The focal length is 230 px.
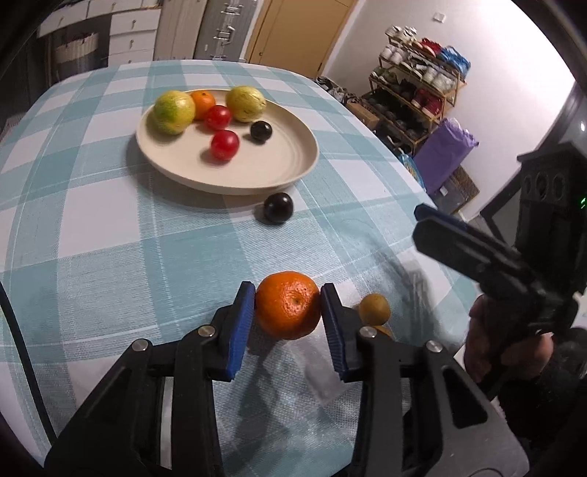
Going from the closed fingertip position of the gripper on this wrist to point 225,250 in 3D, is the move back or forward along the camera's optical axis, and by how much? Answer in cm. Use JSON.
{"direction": "forward", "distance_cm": 3.1}

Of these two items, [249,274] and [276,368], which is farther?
[249,274]

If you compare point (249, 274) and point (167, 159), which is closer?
point (249, 274)

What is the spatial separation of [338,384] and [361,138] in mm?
388

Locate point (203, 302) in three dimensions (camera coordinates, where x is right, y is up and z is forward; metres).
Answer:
(-0.054, -0.047, 0.134)

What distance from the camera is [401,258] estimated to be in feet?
0.738

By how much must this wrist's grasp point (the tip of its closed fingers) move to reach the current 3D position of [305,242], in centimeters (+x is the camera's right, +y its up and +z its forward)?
(1.5, 2.4, 6.0)

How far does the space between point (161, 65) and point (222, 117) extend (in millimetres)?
327

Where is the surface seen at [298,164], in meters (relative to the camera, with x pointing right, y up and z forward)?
(0.011, 0.071, 0.239)

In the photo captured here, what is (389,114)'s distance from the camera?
1419mm

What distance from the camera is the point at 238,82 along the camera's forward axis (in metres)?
0.364

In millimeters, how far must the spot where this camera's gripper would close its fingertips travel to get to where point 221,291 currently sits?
46

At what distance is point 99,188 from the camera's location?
0.479 ft

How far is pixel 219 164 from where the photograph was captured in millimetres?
205

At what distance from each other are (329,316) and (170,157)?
0.639ft

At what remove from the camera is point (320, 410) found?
0.113 metres

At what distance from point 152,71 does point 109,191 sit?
13.57 inches

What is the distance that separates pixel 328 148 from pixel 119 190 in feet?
0.875

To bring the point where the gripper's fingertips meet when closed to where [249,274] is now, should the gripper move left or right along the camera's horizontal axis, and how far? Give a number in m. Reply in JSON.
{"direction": "left", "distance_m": 0.027}

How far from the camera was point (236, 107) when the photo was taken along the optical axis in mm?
235

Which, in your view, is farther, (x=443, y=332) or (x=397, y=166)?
(x=397, y=166)

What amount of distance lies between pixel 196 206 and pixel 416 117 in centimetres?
178.5

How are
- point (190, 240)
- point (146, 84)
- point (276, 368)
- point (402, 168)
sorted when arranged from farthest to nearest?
point (402, 168), point (146, 84), point (190, 240), point (276, 368)

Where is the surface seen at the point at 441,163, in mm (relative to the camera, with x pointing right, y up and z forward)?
(1012, 434, 1183)

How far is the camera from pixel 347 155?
0.314 metres

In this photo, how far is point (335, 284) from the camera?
17.7cm

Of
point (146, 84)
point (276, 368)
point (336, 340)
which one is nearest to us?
point (336, 340)
